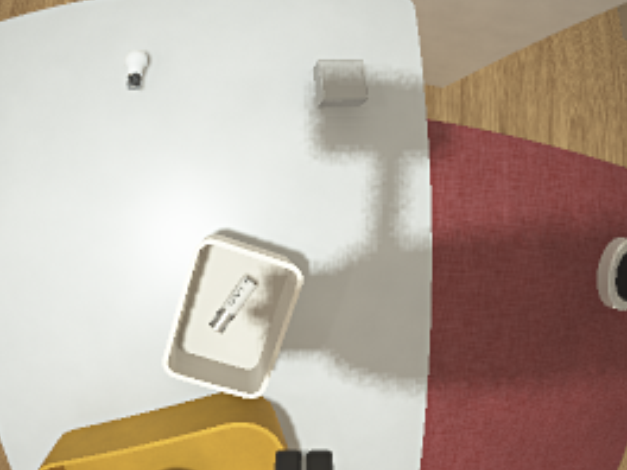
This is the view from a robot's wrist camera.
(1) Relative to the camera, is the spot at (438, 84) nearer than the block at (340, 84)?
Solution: No.
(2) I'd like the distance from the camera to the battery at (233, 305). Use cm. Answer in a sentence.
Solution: The battery at (233, 305) lies at roughly 31.8 centimetres from the camera.
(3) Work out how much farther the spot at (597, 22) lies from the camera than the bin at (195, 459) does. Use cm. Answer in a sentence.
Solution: From the viewpoint, the spot at (597, 22) is farther than the bin at (195, 459) by approximately 101.7 centimetres.
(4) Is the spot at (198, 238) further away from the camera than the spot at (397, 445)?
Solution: No.
